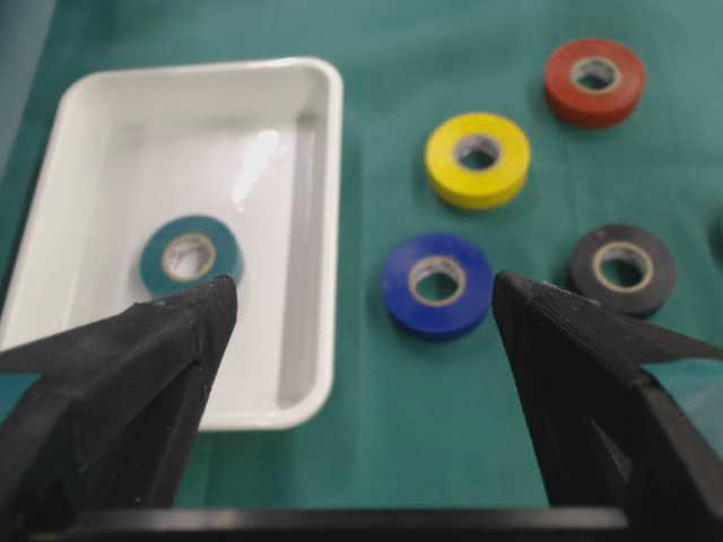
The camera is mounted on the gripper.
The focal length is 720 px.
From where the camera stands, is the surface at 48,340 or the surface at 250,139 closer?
the surface at 48,340
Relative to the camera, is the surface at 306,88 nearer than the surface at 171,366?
nope
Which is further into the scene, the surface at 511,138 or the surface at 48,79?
the surface at 48,79
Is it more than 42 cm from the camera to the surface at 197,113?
yep
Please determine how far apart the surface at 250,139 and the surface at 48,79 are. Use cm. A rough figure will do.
21 cm
